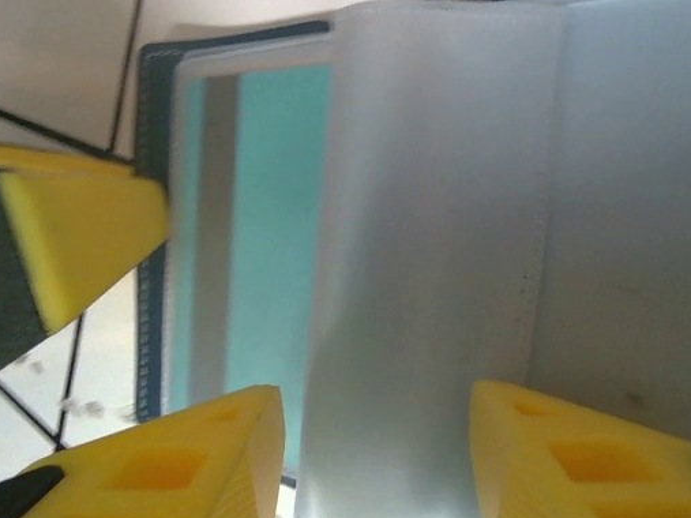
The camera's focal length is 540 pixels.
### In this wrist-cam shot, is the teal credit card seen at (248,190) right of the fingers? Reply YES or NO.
NO

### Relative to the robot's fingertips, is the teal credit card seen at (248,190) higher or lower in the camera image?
higher

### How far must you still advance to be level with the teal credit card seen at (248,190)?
~4.5 centimetres

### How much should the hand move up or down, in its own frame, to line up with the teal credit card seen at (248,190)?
up: 2.2 centimetres

